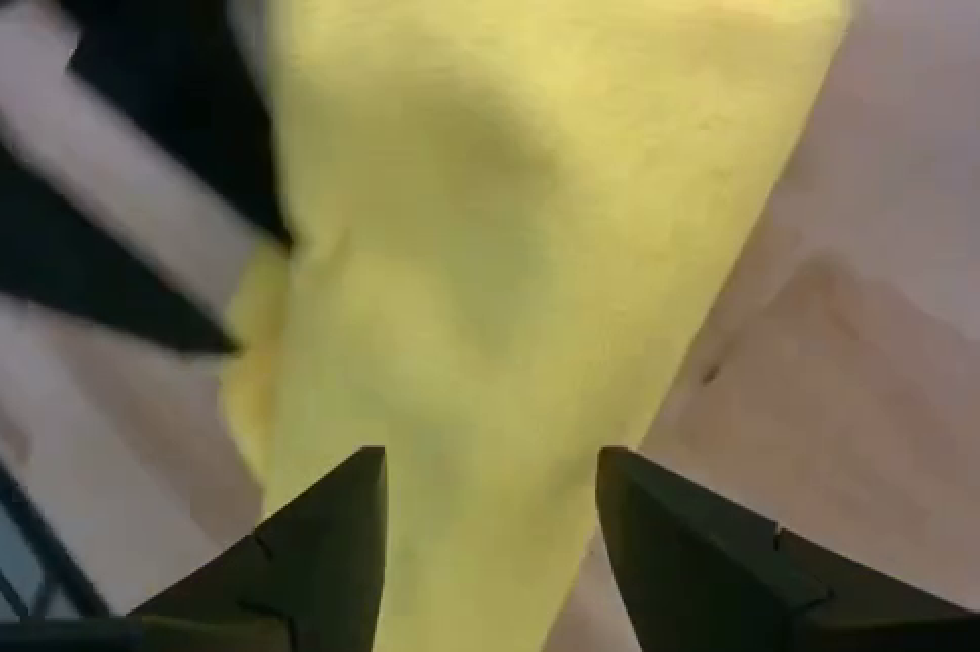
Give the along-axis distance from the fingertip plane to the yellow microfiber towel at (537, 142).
33 mm
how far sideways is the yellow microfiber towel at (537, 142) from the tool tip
right by 6 mm
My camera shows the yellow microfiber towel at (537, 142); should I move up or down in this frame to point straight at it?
up
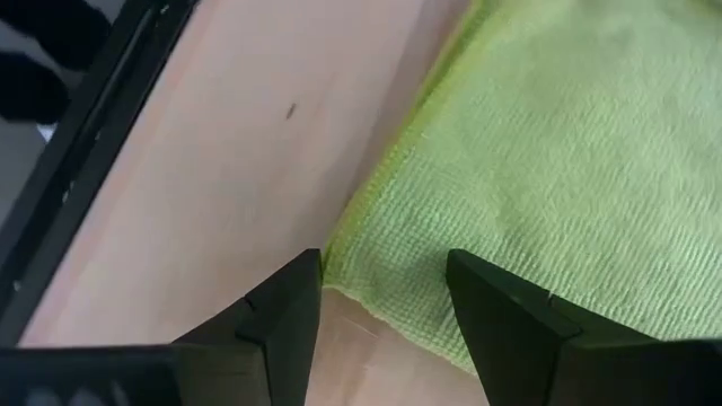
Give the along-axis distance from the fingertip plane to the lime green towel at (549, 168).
19 mm
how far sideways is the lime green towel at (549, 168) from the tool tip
right by 51 mm
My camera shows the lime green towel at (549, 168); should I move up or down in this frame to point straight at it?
up
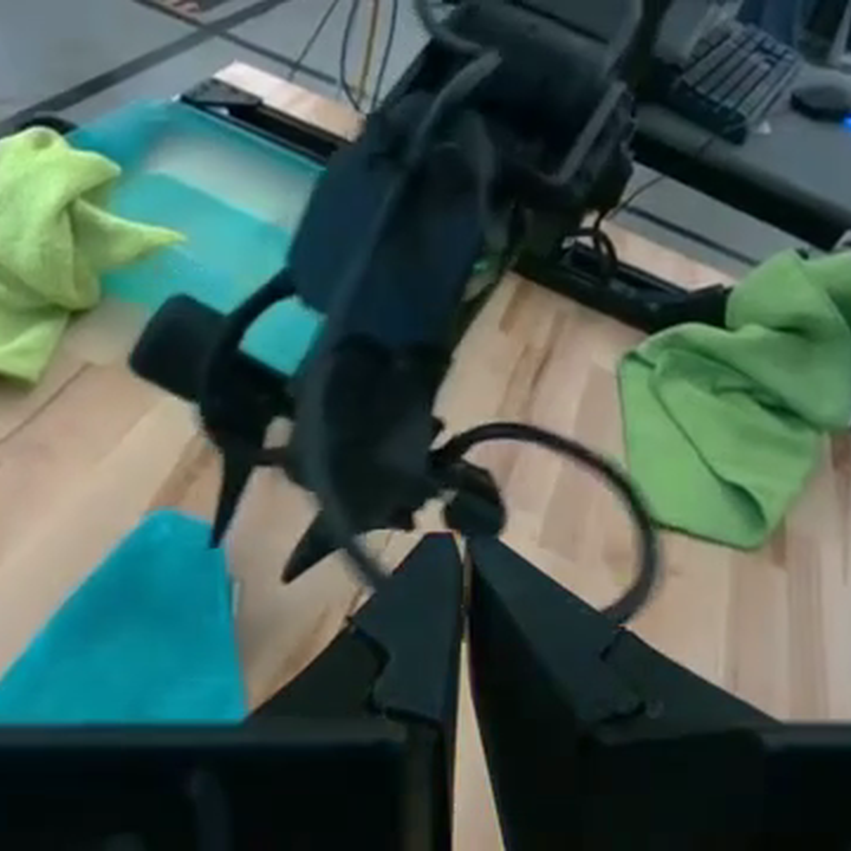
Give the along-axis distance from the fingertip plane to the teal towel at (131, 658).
212 mm
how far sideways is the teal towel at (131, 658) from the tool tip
left by 137 mm
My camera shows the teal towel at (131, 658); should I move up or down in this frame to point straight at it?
down
